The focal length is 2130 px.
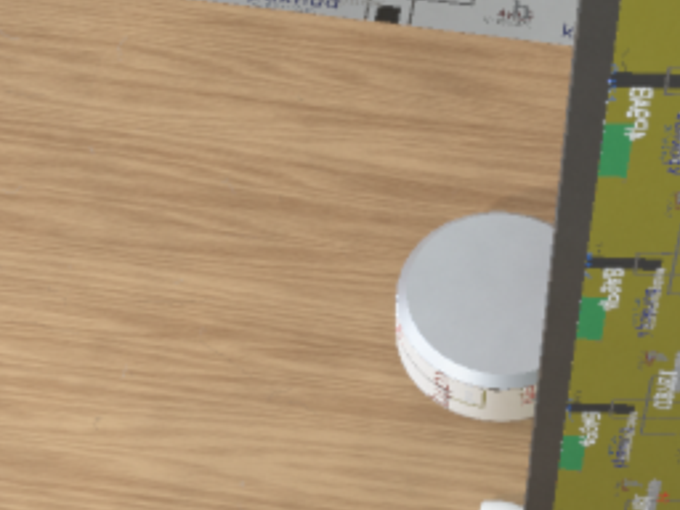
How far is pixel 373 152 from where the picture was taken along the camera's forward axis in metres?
0.94

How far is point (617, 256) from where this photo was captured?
564 millimetres

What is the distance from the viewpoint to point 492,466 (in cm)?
85.3

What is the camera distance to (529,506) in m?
0.69

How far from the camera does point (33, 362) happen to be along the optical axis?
88.5 cm

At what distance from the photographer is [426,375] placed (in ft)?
2.80

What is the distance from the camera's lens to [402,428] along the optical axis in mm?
863

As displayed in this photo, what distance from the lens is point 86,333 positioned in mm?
892

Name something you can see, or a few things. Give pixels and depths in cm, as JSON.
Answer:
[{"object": "can", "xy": [476, 314], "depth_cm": 85.1}]
